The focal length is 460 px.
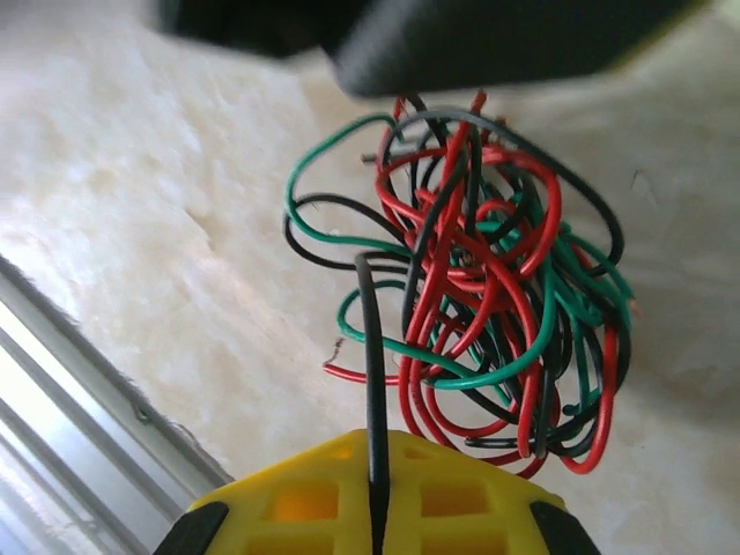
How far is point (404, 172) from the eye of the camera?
19.1cm

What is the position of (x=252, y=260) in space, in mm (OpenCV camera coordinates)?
(-53, -10, 205)

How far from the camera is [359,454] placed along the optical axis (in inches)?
3.07

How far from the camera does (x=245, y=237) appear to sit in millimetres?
205

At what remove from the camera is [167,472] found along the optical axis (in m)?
0.218

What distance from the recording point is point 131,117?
21.3cm

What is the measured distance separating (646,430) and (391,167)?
0.143m

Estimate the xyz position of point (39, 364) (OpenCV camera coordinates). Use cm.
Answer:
(-16.8, 4.2, 22.9)

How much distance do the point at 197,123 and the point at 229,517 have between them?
0.624 feet

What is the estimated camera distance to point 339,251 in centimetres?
19.7

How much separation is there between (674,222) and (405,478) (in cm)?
16.0

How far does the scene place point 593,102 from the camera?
17.7cm

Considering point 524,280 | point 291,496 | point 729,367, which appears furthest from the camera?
point 729,367

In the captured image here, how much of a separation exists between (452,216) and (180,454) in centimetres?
17.7

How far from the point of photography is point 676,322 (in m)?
0.174

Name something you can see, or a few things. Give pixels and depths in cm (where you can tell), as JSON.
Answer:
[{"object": "metal rail", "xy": [69, 382], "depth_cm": 22.6}, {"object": "single black cable", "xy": [372, 347]}]

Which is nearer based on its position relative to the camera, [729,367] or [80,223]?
[729,367]

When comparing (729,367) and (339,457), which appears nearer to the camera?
(339,457)
